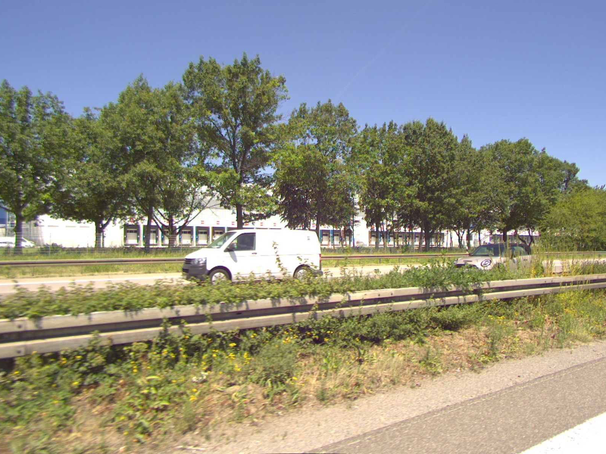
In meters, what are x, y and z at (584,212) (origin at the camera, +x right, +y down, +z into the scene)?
(44.32, -2.19, 58.21)

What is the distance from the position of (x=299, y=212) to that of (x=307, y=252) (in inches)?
1519

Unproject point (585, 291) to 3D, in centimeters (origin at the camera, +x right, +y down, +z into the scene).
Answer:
(590, 130, 772)

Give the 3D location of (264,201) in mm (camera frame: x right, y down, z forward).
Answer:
(-3954, -2485, 37977)

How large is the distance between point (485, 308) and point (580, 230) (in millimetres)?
61798

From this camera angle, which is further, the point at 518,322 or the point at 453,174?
the point at 453,174

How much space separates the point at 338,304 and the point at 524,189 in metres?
63.8

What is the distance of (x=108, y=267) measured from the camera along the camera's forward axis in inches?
866

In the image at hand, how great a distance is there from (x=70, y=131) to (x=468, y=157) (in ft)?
154

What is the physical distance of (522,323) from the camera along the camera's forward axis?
233 inches

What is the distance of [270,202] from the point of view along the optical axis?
36463mm

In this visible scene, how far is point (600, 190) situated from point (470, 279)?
7462 cm

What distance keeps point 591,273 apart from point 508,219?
73896mm

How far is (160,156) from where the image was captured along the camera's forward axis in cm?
3285

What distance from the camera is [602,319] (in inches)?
254

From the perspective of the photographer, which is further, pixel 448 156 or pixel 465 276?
pixel 448 156

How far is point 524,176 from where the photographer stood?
194 ft

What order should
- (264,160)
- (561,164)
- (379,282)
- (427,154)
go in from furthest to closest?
(561,164), (427,154), (264,160), (379,282)

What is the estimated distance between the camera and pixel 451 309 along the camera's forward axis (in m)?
5.39

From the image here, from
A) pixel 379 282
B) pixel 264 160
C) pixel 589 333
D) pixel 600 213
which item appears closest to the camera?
pixel 379 282

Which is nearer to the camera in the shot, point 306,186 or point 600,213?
point 306,186

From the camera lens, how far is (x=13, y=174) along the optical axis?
28120 mm

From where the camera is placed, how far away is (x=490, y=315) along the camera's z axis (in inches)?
226
